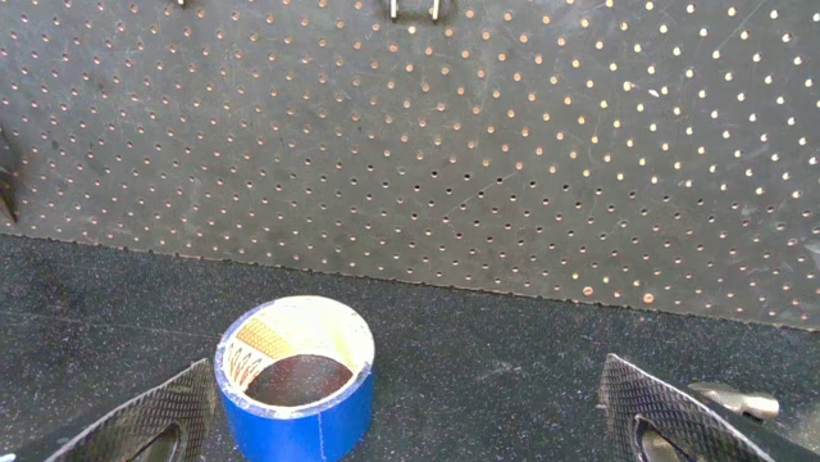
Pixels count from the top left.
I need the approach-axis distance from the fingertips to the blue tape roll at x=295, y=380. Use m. Approximately 0.126 m.
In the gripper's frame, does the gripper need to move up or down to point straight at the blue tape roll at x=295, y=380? The gripper should go down.
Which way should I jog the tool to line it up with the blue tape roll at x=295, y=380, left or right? Left, judging by the image.
